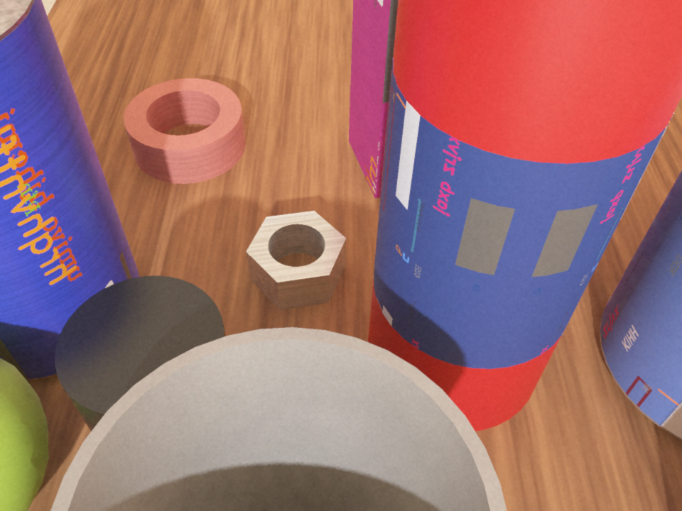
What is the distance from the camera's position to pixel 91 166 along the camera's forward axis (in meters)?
0.188

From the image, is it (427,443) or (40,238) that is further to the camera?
(40,238)

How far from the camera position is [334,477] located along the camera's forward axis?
171mm

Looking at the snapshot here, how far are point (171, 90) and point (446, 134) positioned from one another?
0.657 feet

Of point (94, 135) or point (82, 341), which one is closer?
point (82, 341)

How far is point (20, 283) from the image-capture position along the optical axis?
0.180m

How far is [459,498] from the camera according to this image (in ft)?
0.421

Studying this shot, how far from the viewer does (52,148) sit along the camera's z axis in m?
0.166

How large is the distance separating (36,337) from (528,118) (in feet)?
0.523

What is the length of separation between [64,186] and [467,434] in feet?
0.404

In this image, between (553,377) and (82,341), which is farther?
(553,377)

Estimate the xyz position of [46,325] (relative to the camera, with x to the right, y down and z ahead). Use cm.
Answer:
(-9.0, 2.1, 19.6)

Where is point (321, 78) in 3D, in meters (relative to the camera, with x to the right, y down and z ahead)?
(-0.010, -0.092, 0.333)

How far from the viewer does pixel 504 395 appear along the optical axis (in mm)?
193

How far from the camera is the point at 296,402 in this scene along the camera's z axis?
0.152 metres

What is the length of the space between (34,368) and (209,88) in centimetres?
14.7

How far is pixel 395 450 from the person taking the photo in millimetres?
148
